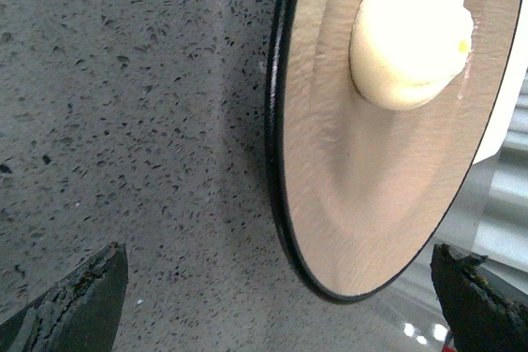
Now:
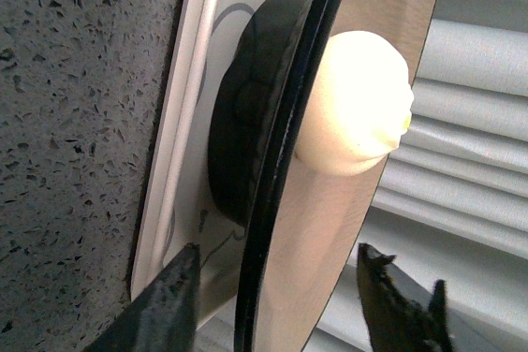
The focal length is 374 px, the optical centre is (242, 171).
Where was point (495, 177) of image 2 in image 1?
out of view
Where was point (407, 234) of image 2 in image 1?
out of view
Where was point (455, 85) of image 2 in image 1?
out of view
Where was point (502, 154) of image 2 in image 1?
out of view
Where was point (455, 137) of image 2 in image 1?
out of view
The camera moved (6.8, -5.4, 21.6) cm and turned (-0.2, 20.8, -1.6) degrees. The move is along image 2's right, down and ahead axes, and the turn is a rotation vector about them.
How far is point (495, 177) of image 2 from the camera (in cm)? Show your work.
Match in image 1: out of view, so can't triangulate
Depth ≈ 34.4 cm
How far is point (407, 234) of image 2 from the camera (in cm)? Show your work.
Match in image 1: out of view, so can't triangulate
Depth ≈ 42.4 cm
